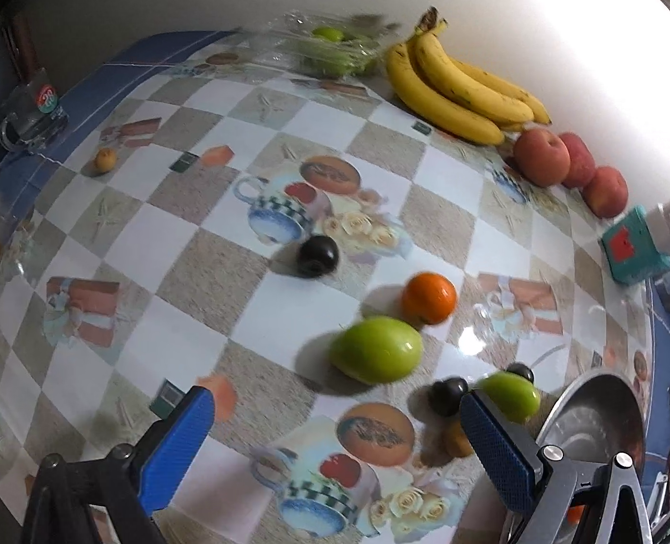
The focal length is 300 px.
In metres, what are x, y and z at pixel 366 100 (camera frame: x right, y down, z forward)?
(0.036, -0.202, 0.302)

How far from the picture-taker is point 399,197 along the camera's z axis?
0.242m

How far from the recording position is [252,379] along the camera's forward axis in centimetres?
16.9

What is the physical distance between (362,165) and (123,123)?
0.291m

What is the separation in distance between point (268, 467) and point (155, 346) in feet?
0.355

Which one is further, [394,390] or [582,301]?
[582,301]

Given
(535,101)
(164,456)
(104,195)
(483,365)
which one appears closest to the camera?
(164,456)

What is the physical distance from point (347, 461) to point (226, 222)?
18.8 centimetres

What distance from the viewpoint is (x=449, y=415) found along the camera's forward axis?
16.4cm

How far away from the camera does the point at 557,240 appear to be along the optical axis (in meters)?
0.256

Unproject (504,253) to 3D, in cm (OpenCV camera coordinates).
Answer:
(15.2, -2.0, 23.5)

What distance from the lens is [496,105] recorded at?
254 millimetres

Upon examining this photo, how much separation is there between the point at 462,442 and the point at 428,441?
2.5 cm

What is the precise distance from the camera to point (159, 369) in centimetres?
16.1

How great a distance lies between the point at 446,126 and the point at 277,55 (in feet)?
0.833

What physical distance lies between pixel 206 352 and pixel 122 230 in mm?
134

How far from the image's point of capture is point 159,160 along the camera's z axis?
234 mm

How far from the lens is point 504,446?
68 mm

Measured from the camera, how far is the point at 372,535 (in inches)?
5.19

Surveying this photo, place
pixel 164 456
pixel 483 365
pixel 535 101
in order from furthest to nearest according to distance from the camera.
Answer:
pixel 535 101 > pixel 483 365 > pixel 164 456

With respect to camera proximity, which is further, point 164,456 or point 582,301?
point 582,301

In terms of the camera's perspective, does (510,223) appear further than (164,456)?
Yes

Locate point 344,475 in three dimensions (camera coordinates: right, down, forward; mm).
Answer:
(6, 123, 149)
